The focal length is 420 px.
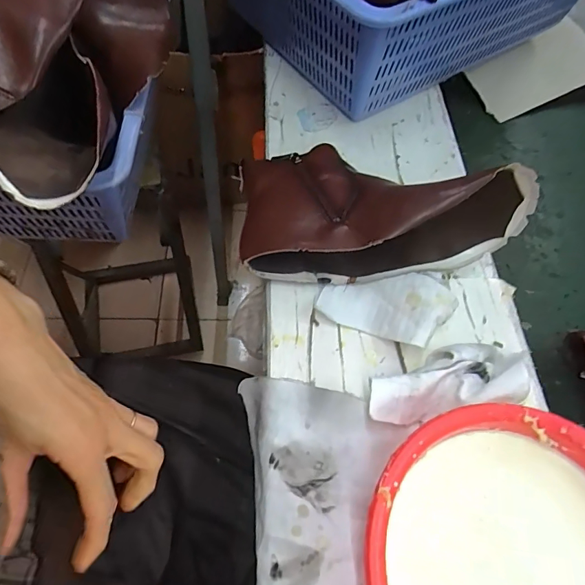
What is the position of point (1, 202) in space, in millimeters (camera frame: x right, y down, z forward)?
(-300, -93, 436)

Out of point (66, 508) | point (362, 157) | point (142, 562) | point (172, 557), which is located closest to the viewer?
point (66, 508)

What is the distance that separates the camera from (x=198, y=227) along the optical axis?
1219 millimetres

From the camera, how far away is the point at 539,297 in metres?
0.466

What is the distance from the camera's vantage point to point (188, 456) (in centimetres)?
39.4

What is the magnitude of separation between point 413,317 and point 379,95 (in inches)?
11.26

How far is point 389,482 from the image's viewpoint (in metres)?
0.265

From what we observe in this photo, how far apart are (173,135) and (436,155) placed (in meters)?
0.901

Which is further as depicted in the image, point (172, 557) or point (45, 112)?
point (45, 112)

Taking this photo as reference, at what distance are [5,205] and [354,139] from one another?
1.290 feet

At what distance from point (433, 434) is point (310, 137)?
378 millimetres

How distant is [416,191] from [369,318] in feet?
0.393

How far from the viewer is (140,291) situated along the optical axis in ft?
4.009

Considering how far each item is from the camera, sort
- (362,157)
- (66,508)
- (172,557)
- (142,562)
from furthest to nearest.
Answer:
1. (362,157)
2. (172,557)
3. (142,562)
4. (66,508)

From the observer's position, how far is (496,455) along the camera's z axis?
0.975 ft

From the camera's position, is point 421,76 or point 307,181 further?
point 421,76

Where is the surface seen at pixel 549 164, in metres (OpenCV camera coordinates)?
(0.350, -0.175, 0.575)

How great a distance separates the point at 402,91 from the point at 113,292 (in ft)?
3.207

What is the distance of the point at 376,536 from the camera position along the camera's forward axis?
25.0 centimetres

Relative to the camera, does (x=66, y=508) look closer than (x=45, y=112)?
Yes

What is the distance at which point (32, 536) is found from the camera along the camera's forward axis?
0.267m

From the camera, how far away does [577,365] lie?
40.8 cm

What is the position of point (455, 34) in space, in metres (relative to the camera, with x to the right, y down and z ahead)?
(0.186, -0.293, 0.481)
